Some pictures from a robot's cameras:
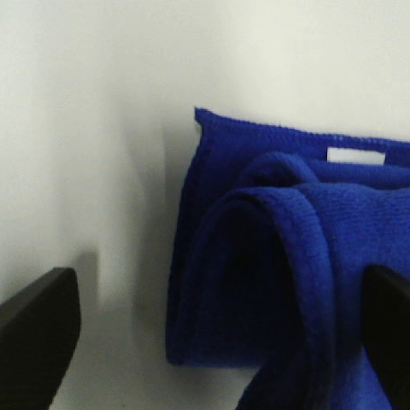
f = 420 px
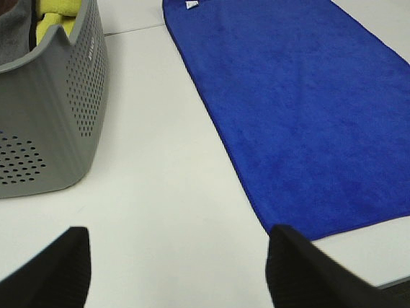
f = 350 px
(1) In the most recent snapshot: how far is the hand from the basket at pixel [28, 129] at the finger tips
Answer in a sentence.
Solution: The basket at pixel [28, 129] is 292 millimetres away.
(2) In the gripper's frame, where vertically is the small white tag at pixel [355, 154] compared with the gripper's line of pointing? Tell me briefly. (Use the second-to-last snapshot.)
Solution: Approximately 22 millimetres up.
